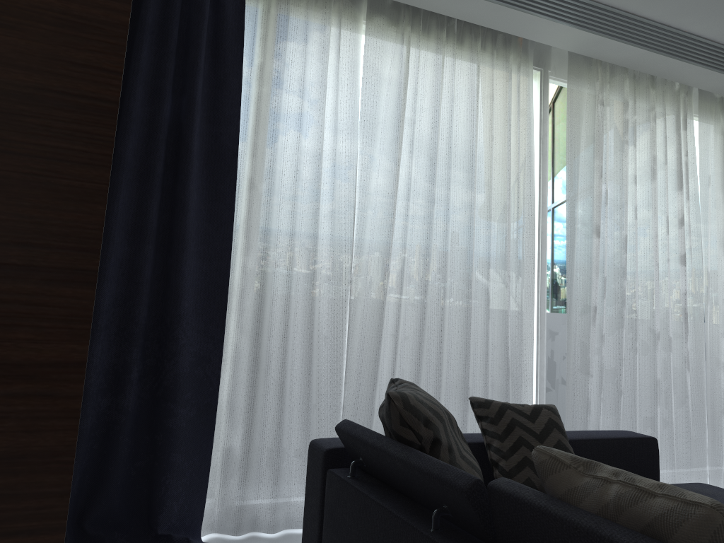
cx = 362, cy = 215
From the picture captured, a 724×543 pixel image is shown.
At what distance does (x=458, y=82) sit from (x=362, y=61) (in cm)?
56

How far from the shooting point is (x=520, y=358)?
337 cm

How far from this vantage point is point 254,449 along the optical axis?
2.72m

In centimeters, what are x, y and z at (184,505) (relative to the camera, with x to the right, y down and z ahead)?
(-72, 118, 254)

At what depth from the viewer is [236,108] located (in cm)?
281

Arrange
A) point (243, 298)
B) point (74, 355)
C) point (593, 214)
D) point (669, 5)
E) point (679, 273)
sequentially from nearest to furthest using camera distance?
point (74, 355) → point (243, 298) → point (669, 5) → point (593, 214) → point (679, 273)

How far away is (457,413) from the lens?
316cm

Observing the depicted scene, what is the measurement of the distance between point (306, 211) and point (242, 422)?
986 millimetres

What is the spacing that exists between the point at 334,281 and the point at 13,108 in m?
2.10

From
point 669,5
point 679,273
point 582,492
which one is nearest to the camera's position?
point 582,492

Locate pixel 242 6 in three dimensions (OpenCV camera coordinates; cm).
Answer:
(-55, -96, 288)

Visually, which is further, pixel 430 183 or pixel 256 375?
pixel 430 183

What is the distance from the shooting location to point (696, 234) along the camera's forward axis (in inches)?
157

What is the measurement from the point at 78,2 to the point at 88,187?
306 millimetres

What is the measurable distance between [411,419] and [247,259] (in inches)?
49.7

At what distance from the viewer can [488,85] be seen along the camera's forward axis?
3500 millimetres

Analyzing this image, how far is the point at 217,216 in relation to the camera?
2723 mm

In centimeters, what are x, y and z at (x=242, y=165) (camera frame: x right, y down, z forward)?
(-54, -23, 284)

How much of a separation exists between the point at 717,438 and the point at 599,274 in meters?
1.33

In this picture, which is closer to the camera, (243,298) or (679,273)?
(243,298)

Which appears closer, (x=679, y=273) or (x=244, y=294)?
(x=244, y=294)

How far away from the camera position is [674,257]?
12.7 feet

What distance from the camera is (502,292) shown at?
11.0 ft
